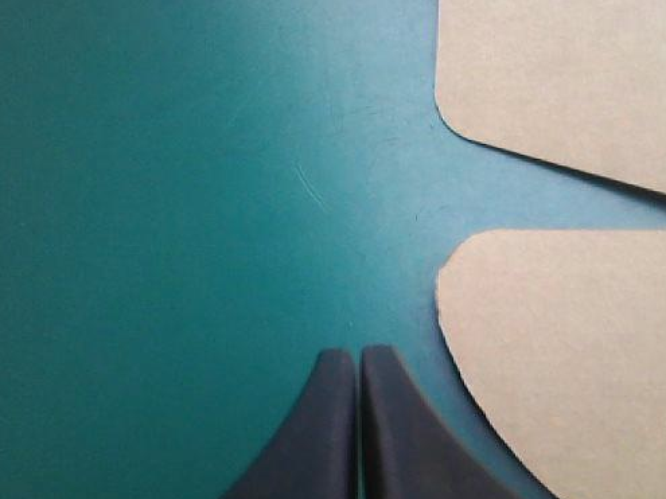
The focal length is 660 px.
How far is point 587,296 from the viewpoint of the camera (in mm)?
192

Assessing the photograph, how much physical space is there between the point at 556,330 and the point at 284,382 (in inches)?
3.21

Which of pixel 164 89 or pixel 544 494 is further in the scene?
pixel 164 89

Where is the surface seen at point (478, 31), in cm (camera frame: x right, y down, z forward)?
(4.8, -7.3, 21.9)

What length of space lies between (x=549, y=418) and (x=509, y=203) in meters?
0.064

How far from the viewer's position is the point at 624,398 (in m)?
0.184

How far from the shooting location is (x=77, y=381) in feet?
0.708

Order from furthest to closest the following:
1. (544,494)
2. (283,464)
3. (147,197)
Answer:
(147,197), (544,494), (283,464)

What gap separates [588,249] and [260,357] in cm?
10.4

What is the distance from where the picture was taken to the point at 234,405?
0.205 m

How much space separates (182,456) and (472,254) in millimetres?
106

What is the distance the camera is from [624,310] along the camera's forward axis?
0.190 m

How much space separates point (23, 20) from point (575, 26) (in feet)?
0.659

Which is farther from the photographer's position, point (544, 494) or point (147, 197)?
point (147, 197)

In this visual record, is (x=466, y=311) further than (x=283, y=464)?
Yes

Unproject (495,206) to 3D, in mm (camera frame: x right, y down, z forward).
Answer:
(51, -13, 205)

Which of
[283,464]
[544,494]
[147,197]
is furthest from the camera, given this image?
[147,197]

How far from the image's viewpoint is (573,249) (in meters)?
0.196

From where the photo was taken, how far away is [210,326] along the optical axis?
0.212 meters

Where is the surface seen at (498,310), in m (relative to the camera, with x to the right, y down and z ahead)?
(0.049, 0.018, 0.196)

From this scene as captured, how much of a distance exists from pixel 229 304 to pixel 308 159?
54 mm

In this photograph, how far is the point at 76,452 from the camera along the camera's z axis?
0.211 meters

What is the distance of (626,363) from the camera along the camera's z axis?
186 mm
